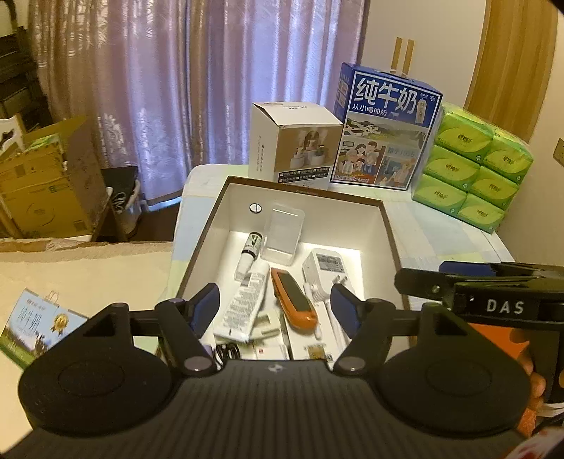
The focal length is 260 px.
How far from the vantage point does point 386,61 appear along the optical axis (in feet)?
3.076

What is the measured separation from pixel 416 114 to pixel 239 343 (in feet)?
1.857

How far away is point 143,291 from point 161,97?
1.063m

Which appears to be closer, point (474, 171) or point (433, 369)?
point (433, 369)

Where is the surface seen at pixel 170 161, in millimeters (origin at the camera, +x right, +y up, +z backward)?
(-641, 377, -1485)

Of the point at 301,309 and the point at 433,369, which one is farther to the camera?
the point at 301,309

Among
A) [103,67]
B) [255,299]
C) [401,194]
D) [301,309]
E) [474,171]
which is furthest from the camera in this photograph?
[103,67]

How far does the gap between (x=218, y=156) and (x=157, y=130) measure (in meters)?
0.398

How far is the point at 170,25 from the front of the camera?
0.942 m

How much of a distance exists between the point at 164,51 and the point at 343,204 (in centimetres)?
124.7

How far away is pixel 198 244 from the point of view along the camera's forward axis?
0.968 feet

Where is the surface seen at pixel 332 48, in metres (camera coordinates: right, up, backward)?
(0.302, 0.932, -1.152)

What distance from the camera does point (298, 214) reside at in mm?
421

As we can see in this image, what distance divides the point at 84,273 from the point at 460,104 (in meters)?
1.282

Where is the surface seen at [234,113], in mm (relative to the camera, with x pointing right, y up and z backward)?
(-225, 599, -1338)

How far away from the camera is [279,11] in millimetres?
966

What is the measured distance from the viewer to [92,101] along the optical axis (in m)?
1.089

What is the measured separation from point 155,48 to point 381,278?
54.71 inches

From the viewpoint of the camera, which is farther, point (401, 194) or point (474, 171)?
point (401, 194)

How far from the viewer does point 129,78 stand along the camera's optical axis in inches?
42.49

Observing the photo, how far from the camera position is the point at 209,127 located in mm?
1340

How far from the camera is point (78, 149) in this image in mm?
714

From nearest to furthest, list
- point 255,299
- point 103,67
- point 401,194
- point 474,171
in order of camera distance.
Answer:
point 255,299
point 474,171
point 401,194
point 103,67
